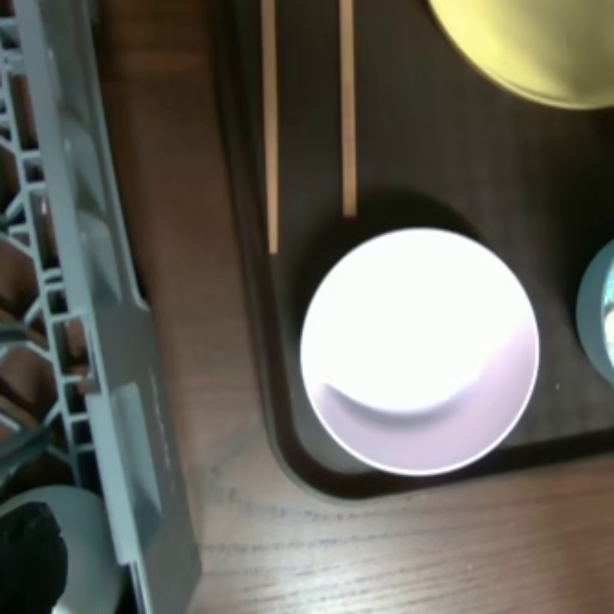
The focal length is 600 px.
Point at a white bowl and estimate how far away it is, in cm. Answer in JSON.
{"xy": [418, 343], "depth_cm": 33.4}
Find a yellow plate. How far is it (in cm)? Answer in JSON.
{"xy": [581, 46], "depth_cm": 34.9}
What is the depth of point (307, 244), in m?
0.330
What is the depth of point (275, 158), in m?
0.327
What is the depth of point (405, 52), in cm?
33.8
